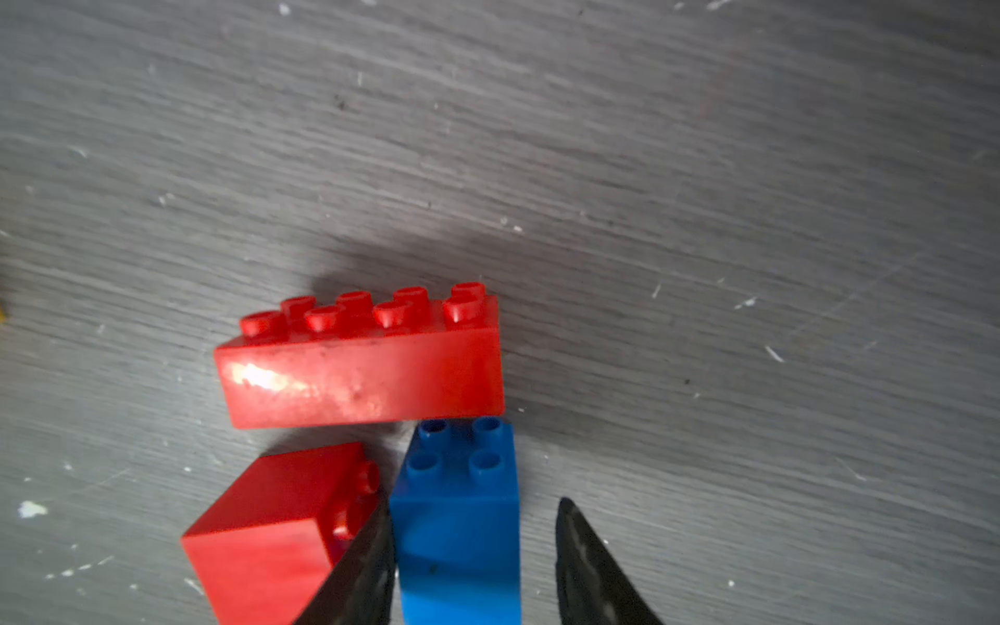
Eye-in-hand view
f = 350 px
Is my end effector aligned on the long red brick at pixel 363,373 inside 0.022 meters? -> No
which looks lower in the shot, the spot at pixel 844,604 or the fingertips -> The spot at pixel 844,604
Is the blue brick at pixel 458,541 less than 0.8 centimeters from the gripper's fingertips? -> No
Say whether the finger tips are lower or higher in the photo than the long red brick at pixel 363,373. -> Lower
